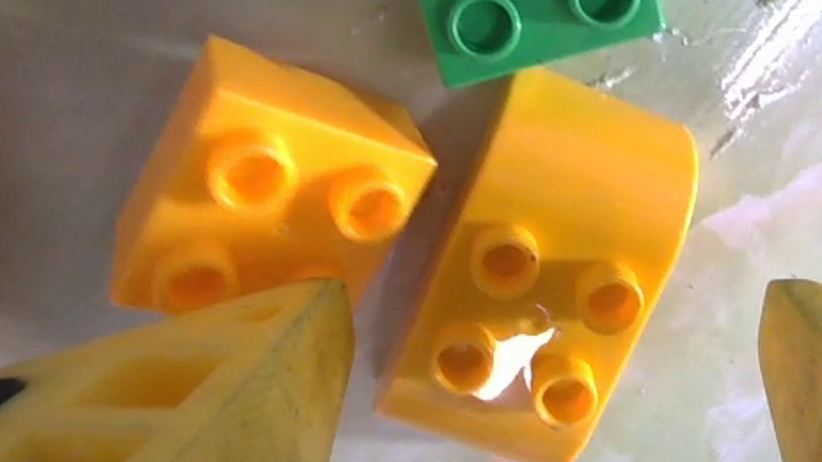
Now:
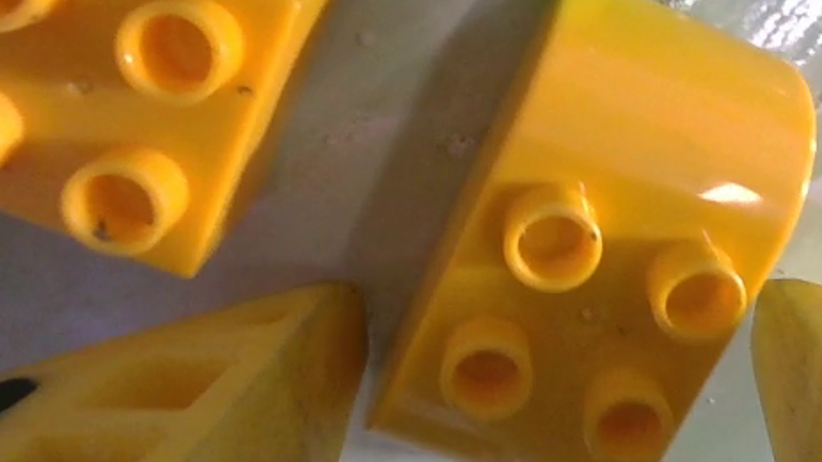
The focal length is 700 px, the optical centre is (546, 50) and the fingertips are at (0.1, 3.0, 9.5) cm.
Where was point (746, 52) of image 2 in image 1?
[650, 120]
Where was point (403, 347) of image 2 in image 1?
[400, 346]
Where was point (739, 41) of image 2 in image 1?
[646, 112]
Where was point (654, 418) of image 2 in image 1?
[586, 392]
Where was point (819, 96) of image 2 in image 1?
[711, 151]
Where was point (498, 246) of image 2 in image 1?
[467, 268]
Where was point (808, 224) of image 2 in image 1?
[707, 248]
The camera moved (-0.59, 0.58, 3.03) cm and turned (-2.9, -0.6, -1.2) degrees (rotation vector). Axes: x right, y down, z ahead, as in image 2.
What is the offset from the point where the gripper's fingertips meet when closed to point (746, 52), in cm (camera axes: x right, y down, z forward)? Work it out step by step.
Match in image 1: (650, 120)
Lens distortion: small
With the camera's turn undone = (650, 120) rotated by (2.9, 0.6, 1.2) degrees = (656, 87)
Shift in x = 656 − 746 = -90 px
Pixels from centre = 656 − 546 = 110 px
Depth = (focal length × move right − pixels from centre × move ahead) / shift = (700 × (-0.59) − 110 × 3.03) / (-90) = (-413 − 333.3) / (-90) = -746.3 / (-90) = 8.3 cm
Right of the camera = (x − centre x) × depth / focal length = (746 − 546) × 8.3 / 700 = 2.4 cm
Down from the camera = (y − centre y) × depth / focal length = (52 − 50) × 8.3 / 700 = 0.0 cm
Offset = (right, down, depth) − fingertips = (2.4, 0.0, 8.3) − (0.1, 3.0, 9.5) = (2.3, -3.0, -1.2) cm
Would closing now pinch that exact spot? no
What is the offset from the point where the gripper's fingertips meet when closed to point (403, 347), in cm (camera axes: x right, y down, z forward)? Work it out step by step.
Match in image 1: (400, 346)
Lens distortion: small
With the camera's turn undone = (400, 346) rotated by (2.9, 0.6, 1.2) degrees = (405, 302)
Shift in y = 302 − 347 = -45 px
Pixels from centre = 302 − 50 = 252 px
Depth = (focal length × move down − pixels from centre × move ahead) / shift = (700 × 0.58 − 252 × 3.03) / (-45) = (406 − 763.56) / (-45) = -357.56 / (-45) = 7.9 cm
Right of the camera = (x − centre x) × depth / focal length = (403 − 546) × 7.9 / 700 = -1.6 cm
Down from the camera = (y − centre y) × depth / focal length = (347 − 50) × 7.9 / 700 = 3.4 cm
Offset = (right, down, depth) − fingertips = (-1.6, 3.4, 7.9) − (0.1, 3.0, 9.5) = (-1.7, 0.4, -1.6) cm
Would closing now pinch that exact spot? yes
